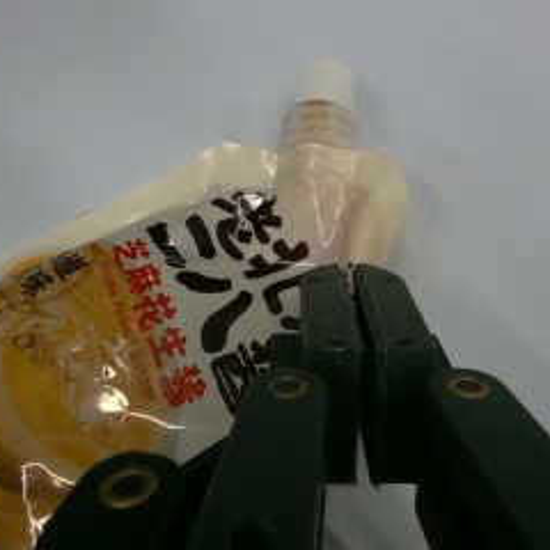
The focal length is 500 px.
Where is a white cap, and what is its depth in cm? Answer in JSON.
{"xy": [326, 79], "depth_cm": 14.1}
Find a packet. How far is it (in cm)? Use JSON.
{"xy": [81, 354], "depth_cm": 10.5}
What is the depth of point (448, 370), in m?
0.073
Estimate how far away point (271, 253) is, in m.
0.126
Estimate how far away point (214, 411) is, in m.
0.100
